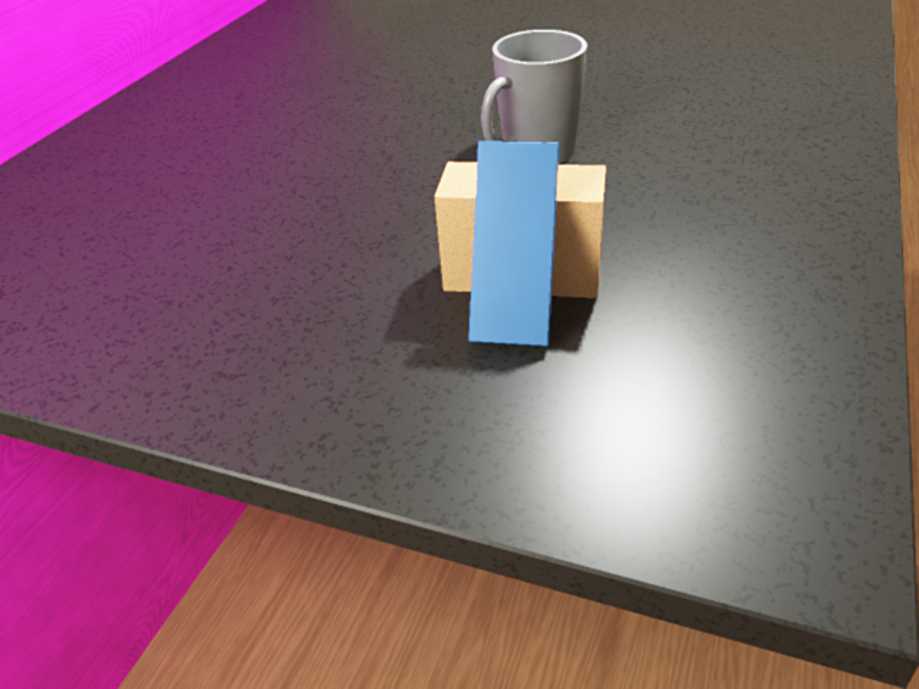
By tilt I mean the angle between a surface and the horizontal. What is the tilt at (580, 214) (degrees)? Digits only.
90

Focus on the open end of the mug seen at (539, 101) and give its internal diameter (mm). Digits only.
80

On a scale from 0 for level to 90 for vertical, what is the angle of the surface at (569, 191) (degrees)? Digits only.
0

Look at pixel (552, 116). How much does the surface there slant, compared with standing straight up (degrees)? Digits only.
5

